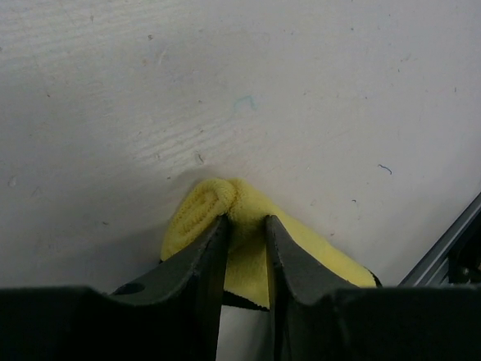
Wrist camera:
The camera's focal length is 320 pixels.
Does the end effector need a leftward or rightward shift to align with the yellow towel at (215, 197)?
[A] right [B] left
B
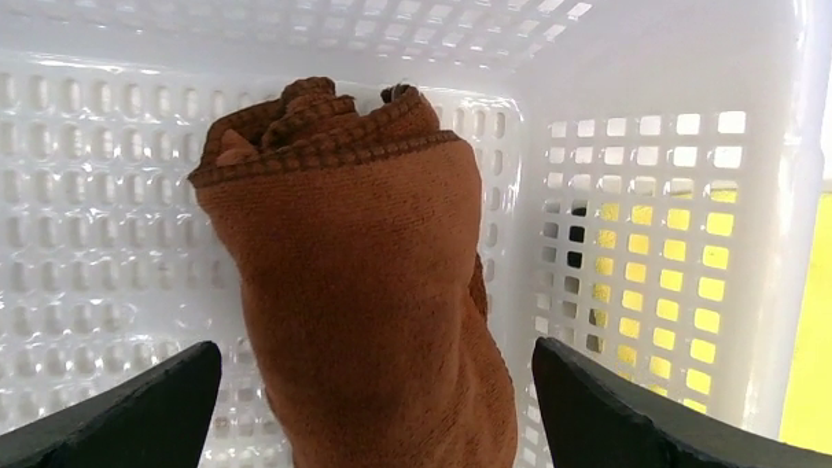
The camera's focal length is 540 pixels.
Does the end effector need a leftward or rightward shift to align with the basket at (628, 70)?
[A] right [B] left
A
